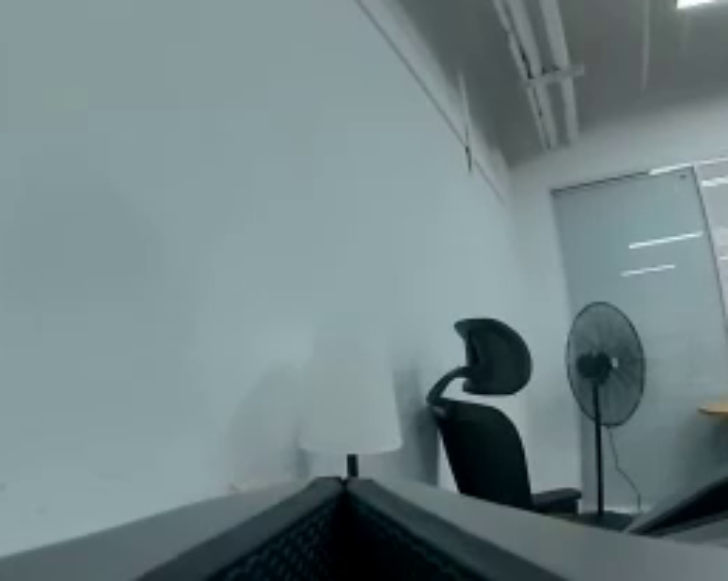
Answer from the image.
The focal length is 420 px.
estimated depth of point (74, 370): 39.8 cm
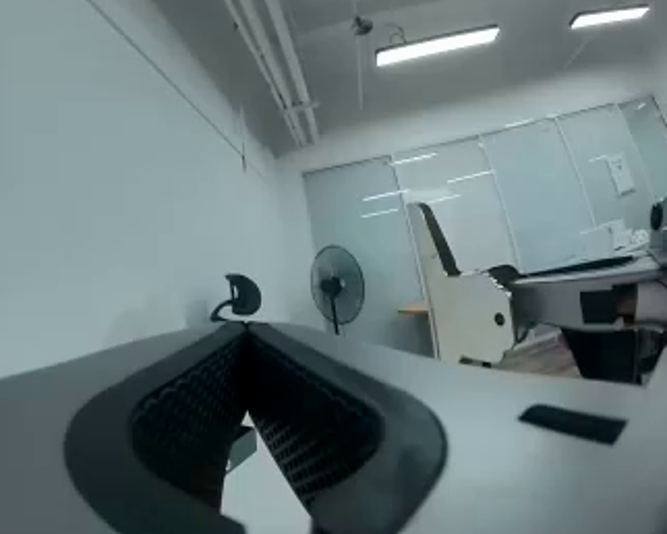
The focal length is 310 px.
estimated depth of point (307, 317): 365.1 cm
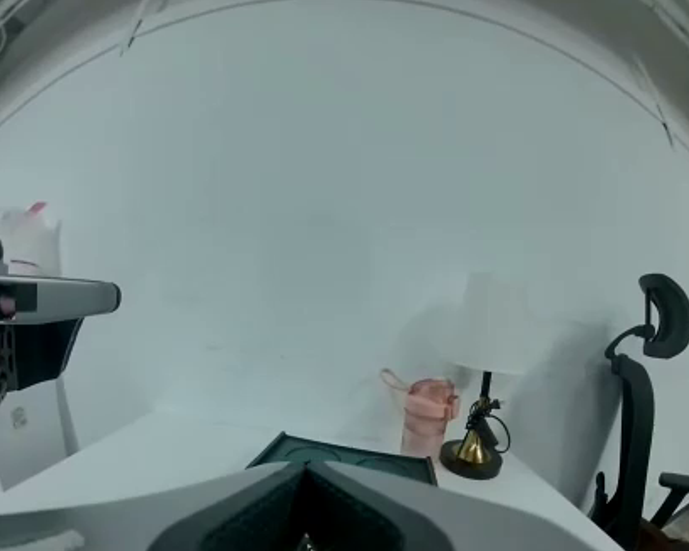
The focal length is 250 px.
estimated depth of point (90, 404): 47.8 cm
